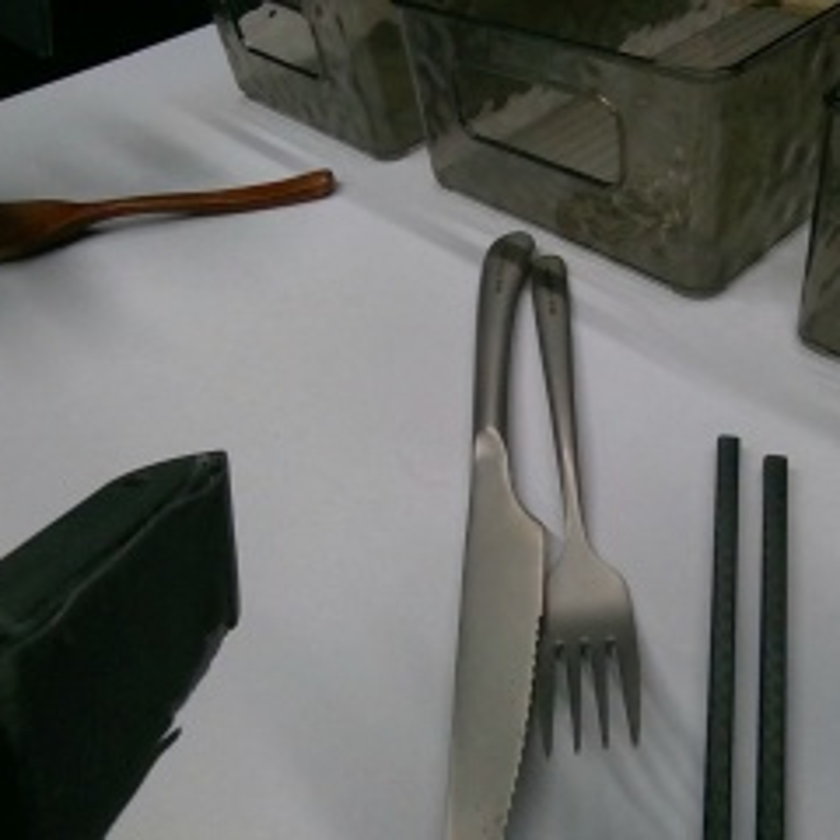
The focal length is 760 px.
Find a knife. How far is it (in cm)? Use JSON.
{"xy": [502, 530], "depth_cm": 19.6}
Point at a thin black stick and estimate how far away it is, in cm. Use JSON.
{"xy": [726, 516], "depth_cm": 19.1}
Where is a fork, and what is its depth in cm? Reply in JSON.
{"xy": [586, 603], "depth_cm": 18.0}
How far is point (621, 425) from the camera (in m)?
0.221
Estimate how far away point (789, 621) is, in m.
0.172
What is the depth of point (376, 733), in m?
0.167
